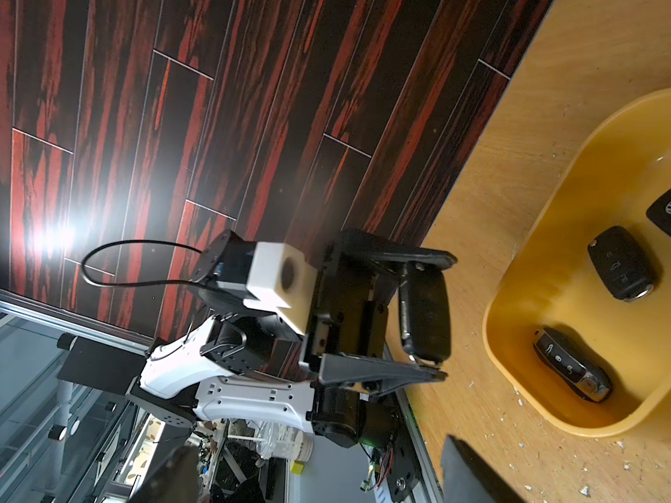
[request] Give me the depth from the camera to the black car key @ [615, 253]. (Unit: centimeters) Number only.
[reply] 28.5
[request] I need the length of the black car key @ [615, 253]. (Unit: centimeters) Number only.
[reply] 6.3
